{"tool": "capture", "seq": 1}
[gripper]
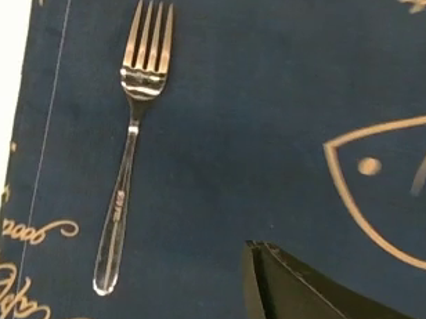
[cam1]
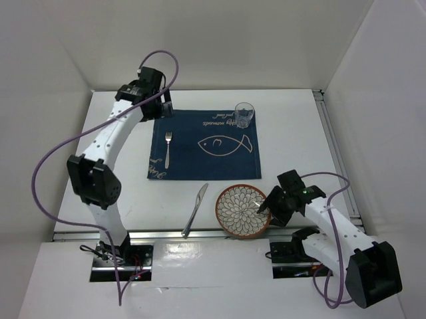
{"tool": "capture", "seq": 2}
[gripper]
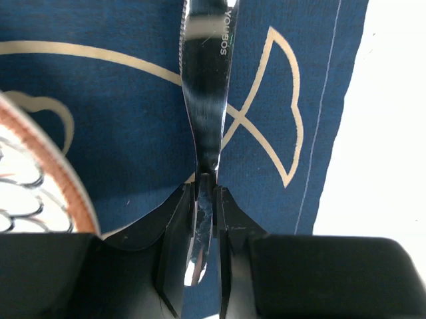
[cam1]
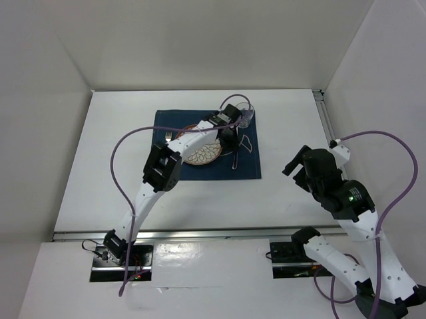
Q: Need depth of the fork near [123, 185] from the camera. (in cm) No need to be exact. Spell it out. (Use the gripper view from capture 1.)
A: thirty-five centimetres
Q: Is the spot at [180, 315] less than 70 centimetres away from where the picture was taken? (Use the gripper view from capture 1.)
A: yes
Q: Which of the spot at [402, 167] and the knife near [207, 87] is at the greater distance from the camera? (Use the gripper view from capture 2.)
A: the spot at [402, 167]
